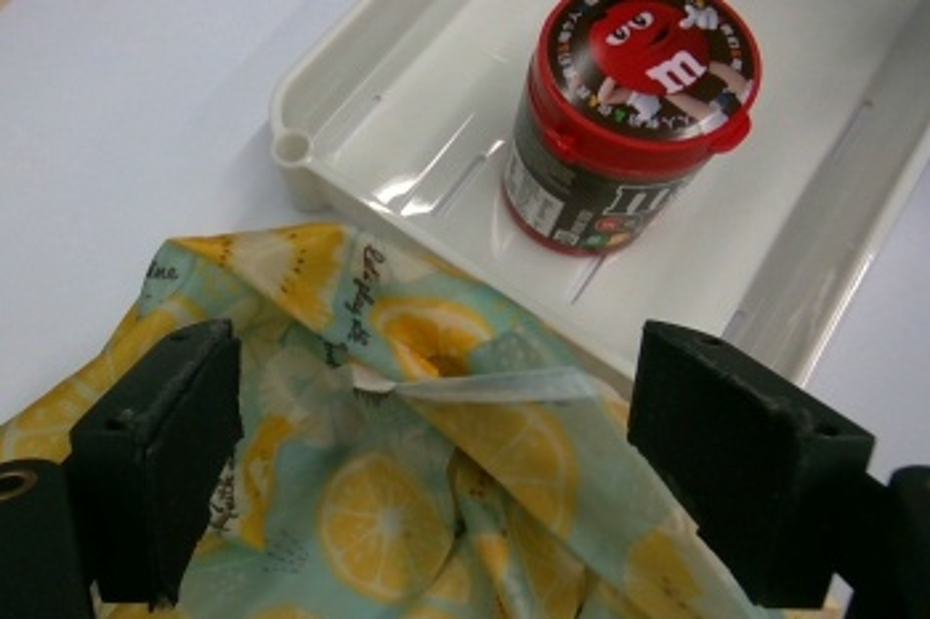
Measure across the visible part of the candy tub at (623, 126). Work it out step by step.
True span ≈ 7.0 cm
Edge pixels: (514, 127), (750, 127)
Span in the image = 750 − 514 = 236 px
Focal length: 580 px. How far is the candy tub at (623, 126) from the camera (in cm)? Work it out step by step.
Depth = focal length × true span / span in the image = 580 × 7.0 / 236 = 17.2 cm
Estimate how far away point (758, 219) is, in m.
0.23
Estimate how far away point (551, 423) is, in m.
0.14
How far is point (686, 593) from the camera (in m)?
0.13
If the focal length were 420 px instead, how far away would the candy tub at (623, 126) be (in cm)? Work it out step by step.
Depth = focal length × true span / span in the image = 420 × 7.0 / 236 = 12.5 cm
